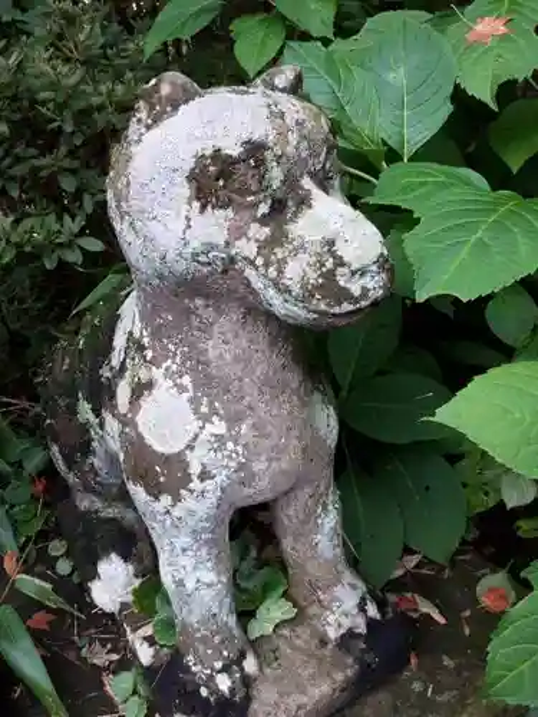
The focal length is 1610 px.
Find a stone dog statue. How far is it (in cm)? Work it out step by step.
Position in the image: (218, 382)
Edges: (207, 714), (230, 89)
Size in pixels = √((230 − 207)² + (714 − 89)²) = 625 px
Physical size ≈ 56.0 cm
Distance from the camera = focal length × physical size ÷ size in pixels = 1610 × 56.0 ÷ 625 = 144.3 cm
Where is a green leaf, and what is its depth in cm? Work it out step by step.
Position in the image: (409, 79)
Edges: (398, 12), (419, 146)
Size in pixels = √((419 − 398)² + (146 − 12)²) = 136 px
Physical size ≈ 13.5 cm
Distance from the camera = focal length × physical size ÷ size in pixels = 1610 × 13.5 ÷ 136 = 159.8 cm
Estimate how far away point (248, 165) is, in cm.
131.7
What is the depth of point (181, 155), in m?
1.31
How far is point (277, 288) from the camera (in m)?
1.33
